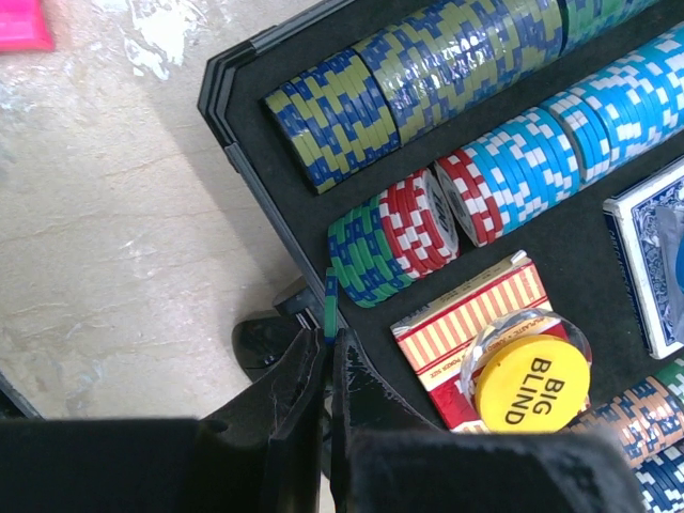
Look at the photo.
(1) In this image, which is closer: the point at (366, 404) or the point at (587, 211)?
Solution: The point at (366, 404)
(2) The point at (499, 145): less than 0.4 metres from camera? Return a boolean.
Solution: True
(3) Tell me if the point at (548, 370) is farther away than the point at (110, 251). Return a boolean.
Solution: False
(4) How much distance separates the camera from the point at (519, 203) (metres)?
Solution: 0.169 metres
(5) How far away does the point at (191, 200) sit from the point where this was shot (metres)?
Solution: 0.215 metres
